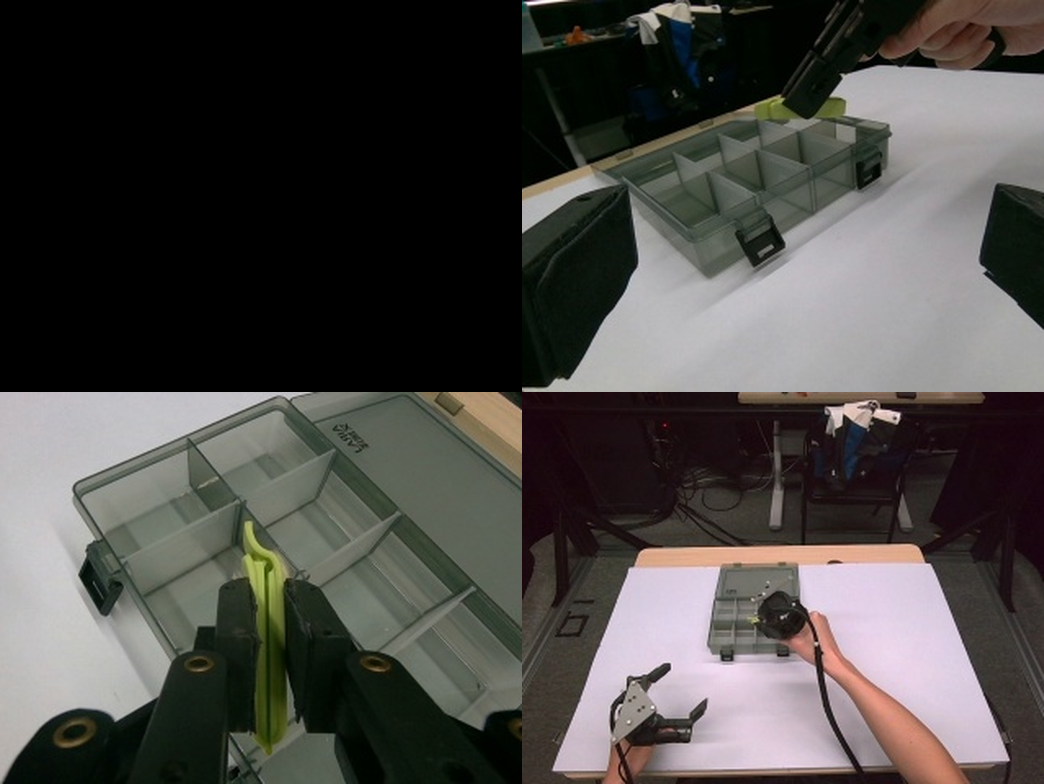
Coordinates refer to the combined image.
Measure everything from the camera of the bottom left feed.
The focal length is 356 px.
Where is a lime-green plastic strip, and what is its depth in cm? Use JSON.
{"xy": [263, 595], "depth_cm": 9.2}
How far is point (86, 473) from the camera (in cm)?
22.2
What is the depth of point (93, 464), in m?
0.23
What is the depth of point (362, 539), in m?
0.17
